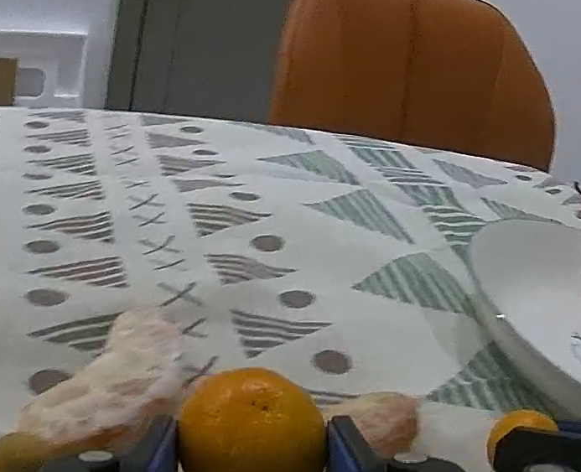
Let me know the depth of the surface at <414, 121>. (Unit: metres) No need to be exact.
0.88
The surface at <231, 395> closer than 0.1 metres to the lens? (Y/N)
N
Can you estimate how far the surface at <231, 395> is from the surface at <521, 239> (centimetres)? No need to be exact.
29
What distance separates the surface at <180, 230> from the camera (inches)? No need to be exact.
13
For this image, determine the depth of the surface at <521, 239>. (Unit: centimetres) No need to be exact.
38
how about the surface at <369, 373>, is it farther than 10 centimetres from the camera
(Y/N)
Y
